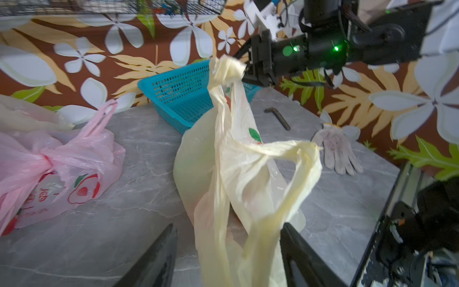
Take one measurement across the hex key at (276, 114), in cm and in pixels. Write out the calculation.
Real span ≈ 11.9 cm
Endpoints: (267, 107), (290, 127)
Span in pixels = √((290 − 267)² + (127 − 107)²) = 30 px
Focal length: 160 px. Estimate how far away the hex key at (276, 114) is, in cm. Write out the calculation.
Depth = focal length × real span ÷ span in pixels = 160 × 11.9 ÷ 30 = 63.5 cm
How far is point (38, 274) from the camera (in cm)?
26.1
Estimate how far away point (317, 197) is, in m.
0.422
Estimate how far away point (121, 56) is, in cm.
48.7
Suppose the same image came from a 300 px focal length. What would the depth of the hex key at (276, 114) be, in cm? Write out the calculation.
Depth = focal length × real span ÷ span in pixels = 300 × 11.9 ÷ 30 = 119.0 cm
